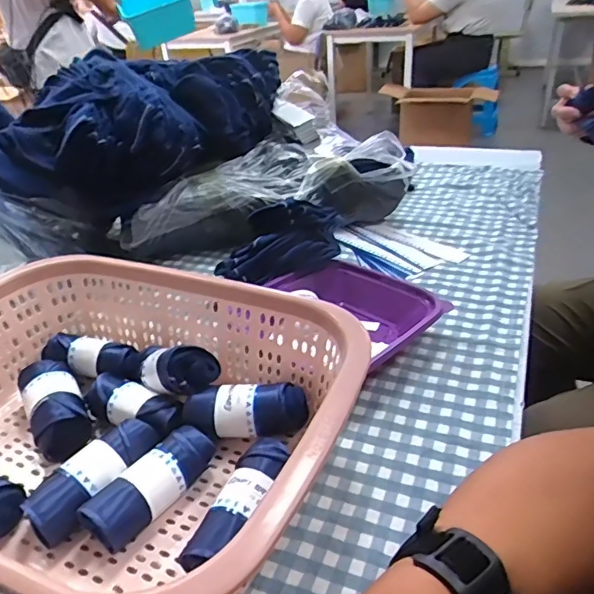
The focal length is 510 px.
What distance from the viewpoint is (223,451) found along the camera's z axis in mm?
429

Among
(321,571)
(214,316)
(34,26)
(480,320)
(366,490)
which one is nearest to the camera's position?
(321,571)

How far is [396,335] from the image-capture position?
21.57 inches

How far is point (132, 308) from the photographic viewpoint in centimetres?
51.3

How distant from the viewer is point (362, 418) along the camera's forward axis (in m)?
0.458

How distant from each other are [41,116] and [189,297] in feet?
1.113

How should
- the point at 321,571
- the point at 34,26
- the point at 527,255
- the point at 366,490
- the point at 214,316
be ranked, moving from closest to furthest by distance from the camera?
1. the point at 321,571
2. the point at 366,490
3. the point at 214,316
4. the point at 527,255
5. the point at 34,26

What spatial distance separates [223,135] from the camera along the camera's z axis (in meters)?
0.760

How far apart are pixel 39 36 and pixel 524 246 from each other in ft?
6.390

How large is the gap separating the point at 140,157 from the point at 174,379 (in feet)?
1.095

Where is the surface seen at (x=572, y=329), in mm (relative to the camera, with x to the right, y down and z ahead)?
(556, 66, 1037)

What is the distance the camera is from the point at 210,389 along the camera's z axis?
0.434 meters

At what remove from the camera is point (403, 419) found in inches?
17.91

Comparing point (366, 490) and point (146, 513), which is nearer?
point (146, 513)

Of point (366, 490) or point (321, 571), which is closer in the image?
point (321, 571)

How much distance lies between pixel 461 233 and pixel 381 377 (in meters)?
0.344

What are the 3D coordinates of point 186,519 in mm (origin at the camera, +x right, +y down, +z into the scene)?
(-81, 164, 378)

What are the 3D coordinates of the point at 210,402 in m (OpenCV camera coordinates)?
(-0.072, 0.087, 0.425)

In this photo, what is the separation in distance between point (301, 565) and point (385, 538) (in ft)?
0.201

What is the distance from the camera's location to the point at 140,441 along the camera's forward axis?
400 millimetres

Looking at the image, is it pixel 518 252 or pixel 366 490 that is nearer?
pixel 366 490

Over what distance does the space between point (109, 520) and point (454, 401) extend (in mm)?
300

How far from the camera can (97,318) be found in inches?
21.38
